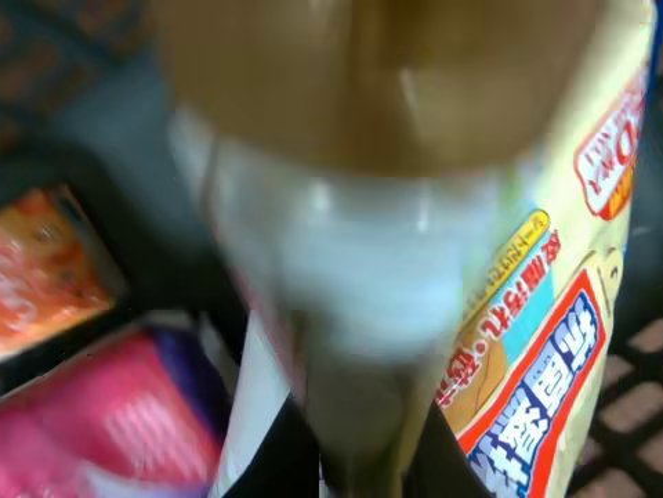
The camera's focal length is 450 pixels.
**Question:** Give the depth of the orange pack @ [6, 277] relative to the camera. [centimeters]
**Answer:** about 18.1 cm

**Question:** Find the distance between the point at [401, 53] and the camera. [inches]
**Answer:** about 7.0 in

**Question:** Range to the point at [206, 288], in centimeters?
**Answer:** about 20.9 cm

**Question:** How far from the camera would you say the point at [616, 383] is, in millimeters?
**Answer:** about 188 mm

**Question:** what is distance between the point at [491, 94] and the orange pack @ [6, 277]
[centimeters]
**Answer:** about 20.6 cm

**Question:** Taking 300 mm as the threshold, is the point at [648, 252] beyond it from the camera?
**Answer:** no

